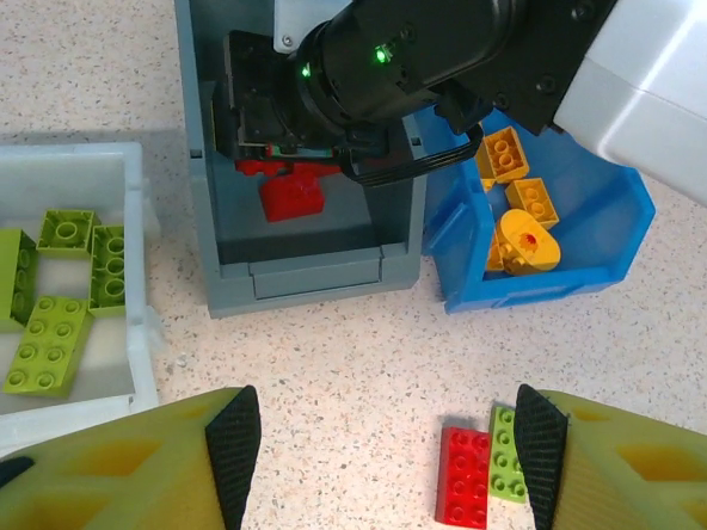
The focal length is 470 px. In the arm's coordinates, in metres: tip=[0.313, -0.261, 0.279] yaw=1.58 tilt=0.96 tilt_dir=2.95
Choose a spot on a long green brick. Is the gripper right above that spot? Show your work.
Long green brick: at (17, 246)
Going straight down, the gripper lands at: (285, 455)
Gap right in the picture ≈ -0.192 m
Gap up in the picture ≈ 0.121 m
Picture right, in the arm's axes = (cos(yaw), sin(yaw)) = (cos(1.58), sin(1.58)) = (-0.009, 1.000)
Picture up, in the arm's axes = (-sin(yaw), cos(yaw)) = (-1.000, -0.009)
Move = gap right × picture right + gap up × picture up = -0.192 × (-0.009, 1.000) + 0.121 × (-1.000, -0.009) = (-0.119, -0.193) m
Target = tip + move = (0.313, -0.261) + (-0.119, -0.193) = (0.194, -0.454) m
Length of the move = √((-0.119)² + (-0.193)²) = 0.227 m
Lined up (within 0.02 m)? 0.227 ≥ 0.02, so no
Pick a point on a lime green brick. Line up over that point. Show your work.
Lime green brick: at (51, 347)
Going straight down, the gripper lands at: (285, 455)
Gap right in the picture ≈ -0.156 m
Gap up in the picture ≈ 0.058 m
Picture right, in the arm's axes = (cos(yaw), sin(yaw)) = (cos(1.58), sin(1.58)) = (-0.009, 1.000)
Picture up, in the arm's axes = (-sin(yaw), cos(yaw)) = (-1.000, -0.009)
Move = gap right × picture right + gap up × picture up = -0.156 × (-0.009, 1.000) + 0.058 × (-1.000, -0.009) = (-0.057, -0.157) m
Target = tip + move = (0.313, -0.261) + (-0.057, -0.157) = (0.256, -0.418) m
Length of the move = √((-0.057)² + (-0.157)²) = 0.167 m
Already lined up (within 0.02 m)? 0.167 ≥ 0.02, so no
